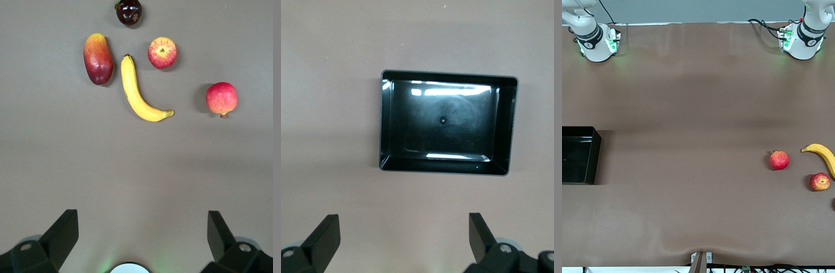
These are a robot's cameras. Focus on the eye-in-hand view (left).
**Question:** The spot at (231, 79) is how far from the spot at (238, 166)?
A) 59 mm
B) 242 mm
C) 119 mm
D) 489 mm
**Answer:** B)

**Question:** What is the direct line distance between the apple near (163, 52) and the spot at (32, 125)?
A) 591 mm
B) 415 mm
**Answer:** B)

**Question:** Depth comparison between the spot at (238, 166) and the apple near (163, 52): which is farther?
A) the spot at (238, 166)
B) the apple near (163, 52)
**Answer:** A)

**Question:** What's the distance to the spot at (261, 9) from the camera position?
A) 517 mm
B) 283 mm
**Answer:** A)

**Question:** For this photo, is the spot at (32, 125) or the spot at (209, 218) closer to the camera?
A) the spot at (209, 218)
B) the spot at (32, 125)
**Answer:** A)

